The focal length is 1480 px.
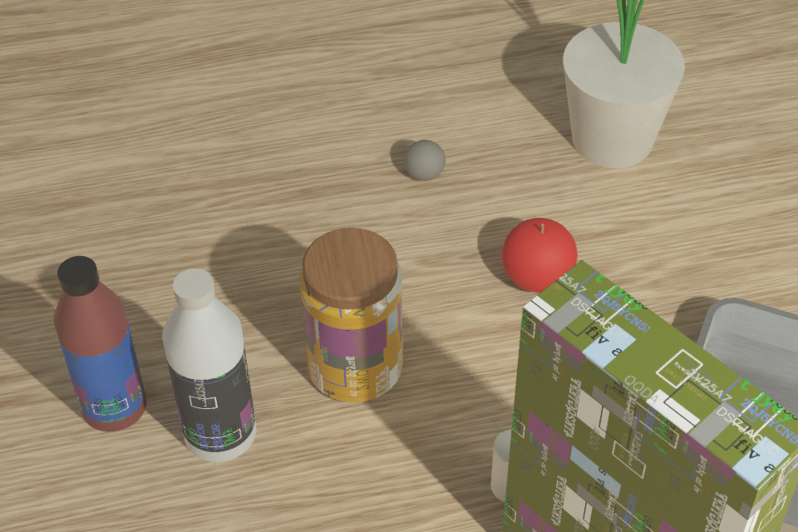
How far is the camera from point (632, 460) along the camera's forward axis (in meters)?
0.95

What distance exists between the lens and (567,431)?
0.99 metres

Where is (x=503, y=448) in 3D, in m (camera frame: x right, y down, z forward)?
(0.083, 0.144, 1.171)

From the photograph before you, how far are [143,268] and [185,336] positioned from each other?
26.7 cm

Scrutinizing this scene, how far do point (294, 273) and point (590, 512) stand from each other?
0.44 metres

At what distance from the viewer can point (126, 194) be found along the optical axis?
1432mm

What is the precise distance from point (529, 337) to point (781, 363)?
41.8cm

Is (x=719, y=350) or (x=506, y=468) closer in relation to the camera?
(x=506, y=468)

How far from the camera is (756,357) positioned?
1297 mm

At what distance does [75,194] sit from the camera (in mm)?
1431

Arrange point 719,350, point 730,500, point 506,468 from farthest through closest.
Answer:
point 719,350
point 506,468
point 730,500

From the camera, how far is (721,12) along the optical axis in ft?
5.23

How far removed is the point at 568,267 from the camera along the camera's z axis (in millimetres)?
1315

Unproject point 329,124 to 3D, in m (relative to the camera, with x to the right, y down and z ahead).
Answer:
(-0.070, -0.143, 1.490)

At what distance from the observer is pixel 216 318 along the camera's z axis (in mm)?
1121

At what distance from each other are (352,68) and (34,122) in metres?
0.33

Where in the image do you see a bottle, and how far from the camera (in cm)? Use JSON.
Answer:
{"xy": [209, 370], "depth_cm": 113.7}

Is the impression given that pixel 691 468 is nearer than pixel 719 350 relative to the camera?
Yes
